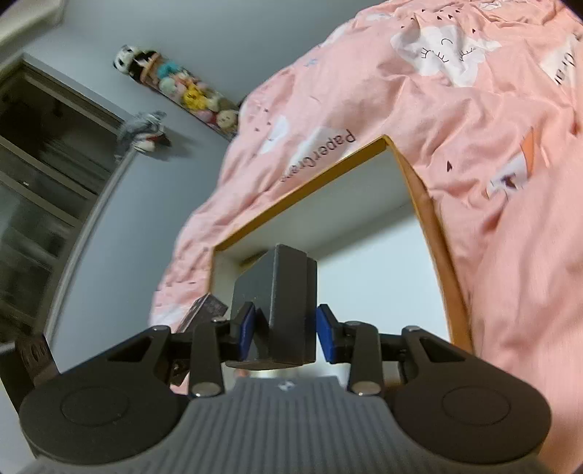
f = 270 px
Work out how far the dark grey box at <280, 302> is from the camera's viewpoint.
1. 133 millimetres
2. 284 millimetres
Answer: 1.
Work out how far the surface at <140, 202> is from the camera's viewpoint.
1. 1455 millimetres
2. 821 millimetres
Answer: 1.
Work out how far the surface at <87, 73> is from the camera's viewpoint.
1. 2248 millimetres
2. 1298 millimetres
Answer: 2.
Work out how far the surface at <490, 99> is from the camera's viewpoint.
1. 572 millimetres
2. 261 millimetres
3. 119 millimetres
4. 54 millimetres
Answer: 2.
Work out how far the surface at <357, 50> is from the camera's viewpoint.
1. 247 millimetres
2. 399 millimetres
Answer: 2.
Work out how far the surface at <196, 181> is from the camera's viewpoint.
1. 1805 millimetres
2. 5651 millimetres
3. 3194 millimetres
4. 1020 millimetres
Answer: 1.
